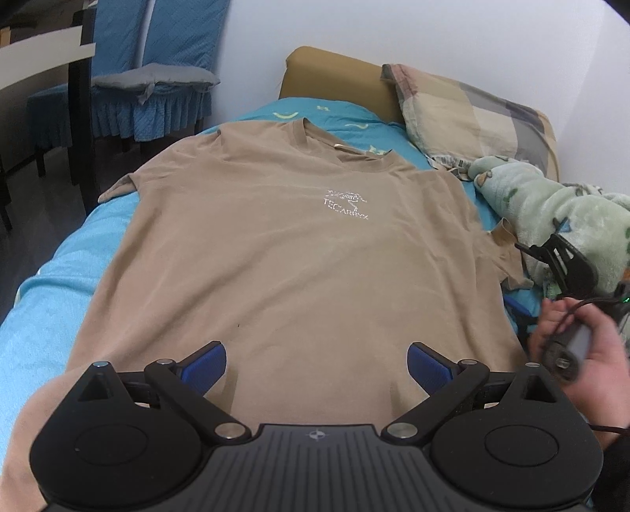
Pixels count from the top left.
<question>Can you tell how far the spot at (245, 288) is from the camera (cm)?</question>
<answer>about 22 centimetres</answer>
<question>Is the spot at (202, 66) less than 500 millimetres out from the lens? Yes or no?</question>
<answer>no</answer>
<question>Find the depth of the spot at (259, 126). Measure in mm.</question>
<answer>about 441 millimetres</answer>
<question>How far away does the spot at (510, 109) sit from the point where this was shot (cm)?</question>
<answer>about 71 centimetres</answer>
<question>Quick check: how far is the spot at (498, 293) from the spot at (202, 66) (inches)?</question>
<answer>about 47 inches</answer>
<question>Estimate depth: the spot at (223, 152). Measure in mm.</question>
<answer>about 376 millimetres</answer>
